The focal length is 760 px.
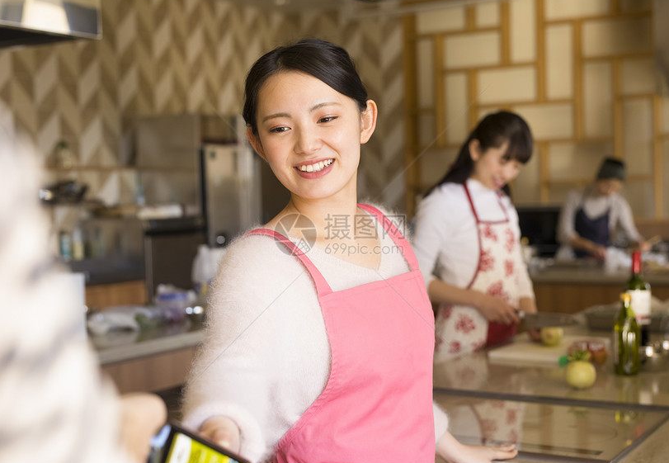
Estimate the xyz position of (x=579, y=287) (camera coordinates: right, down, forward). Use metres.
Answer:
(1.39, 0.32, 4.27)

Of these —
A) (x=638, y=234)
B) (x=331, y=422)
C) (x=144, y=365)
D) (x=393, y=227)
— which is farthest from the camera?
(x=638, y=234)

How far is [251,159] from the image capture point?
6.34 meters

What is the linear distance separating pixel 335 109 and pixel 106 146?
5.36 metres

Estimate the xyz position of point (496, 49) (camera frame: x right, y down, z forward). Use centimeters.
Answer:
(145, -163, 677)

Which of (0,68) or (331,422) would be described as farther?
(0,68)

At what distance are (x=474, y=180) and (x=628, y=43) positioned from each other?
431 centimetres

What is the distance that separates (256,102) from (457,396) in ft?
3.32

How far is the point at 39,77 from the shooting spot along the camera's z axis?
5.49 metres

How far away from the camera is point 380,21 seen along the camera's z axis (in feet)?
23.8

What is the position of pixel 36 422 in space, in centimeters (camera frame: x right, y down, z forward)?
(-10, 6, 26)

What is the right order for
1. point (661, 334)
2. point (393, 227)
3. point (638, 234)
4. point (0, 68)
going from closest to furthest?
point (393, 227) < point (661, 334) < point (0, 68) < point (638, 234)

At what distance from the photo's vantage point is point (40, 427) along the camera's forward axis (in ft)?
0.84

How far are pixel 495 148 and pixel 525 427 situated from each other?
119 centimetres

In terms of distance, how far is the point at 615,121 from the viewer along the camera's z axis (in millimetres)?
6231

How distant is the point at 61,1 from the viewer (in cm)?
203

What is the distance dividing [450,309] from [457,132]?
15.0 feet

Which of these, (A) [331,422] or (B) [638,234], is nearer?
(A) [331,422]

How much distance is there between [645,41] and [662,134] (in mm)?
764

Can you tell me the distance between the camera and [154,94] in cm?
638

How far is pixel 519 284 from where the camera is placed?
2.71m

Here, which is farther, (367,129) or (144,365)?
(144,365)

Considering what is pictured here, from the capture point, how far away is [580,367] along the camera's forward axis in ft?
5.87
